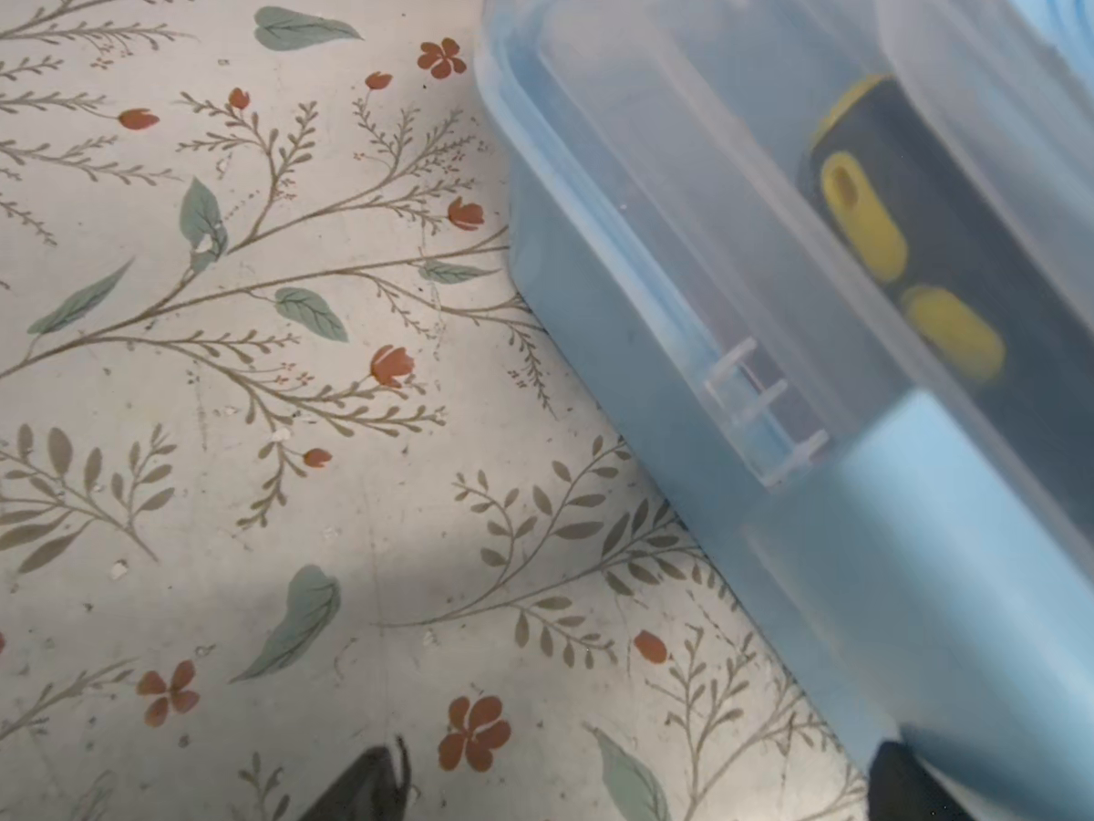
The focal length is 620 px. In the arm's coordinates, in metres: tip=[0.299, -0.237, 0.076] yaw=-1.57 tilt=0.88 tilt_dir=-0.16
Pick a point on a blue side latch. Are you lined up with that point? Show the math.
Blue side latch: pixel (1034, 640)
Going straight down, the gripper lands at: (577, 755)
Error right in the picture ≈ 0.034 m
Error up in the picture ≈ 0.016 m
Picture right, in the arm's axes = (cos(yaw), sin(yaw)) = (cos(-1.57), sin(-1.57)) = (0.001, -1.000)
Picture up, in the arm's axes = (-sin(yaw), cos(yaw)) = (1.000, 0.001)
Move = error right · picture right + error up · picture up = 0.034 · (0.001, -1.000) + 0.016 · (1.000, 0.001) = (0.016, -0.034) m
Goal = tip + move = (0.299, -0.237) + (0.016, -0.034) = (0.315, -0.271) m
Distance to move = √(0.016² + (-0.034)²) = 0.038 m
Lined up (within 0.02 m)? 0.038 ≥ 0.02, so no
